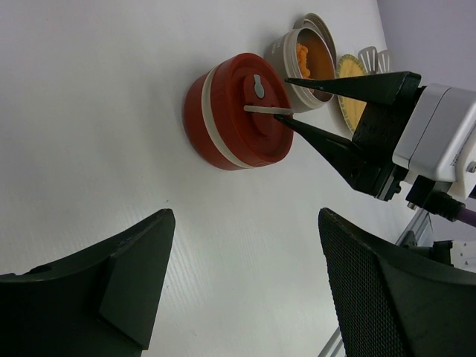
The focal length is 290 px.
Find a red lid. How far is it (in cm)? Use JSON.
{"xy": [256, 137], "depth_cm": 29.2}
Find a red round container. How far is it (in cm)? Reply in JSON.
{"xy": [235, 139], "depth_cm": 26.7}
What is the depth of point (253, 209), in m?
0.367
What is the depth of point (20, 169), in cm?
20.3
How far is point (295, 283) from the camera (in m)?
0.410
